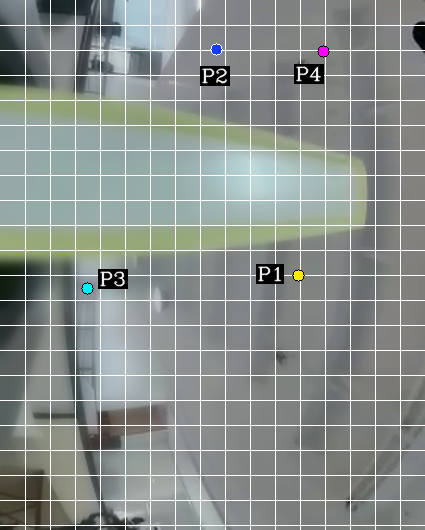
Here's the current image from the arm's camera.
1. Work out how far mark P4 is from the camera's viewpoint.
208 cm
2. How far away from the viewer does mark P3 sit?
704 cm
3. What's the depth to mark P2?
285 cm
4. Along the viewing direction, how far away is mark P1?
338 cm
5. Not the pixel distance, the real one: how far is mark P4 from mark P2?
182 cm
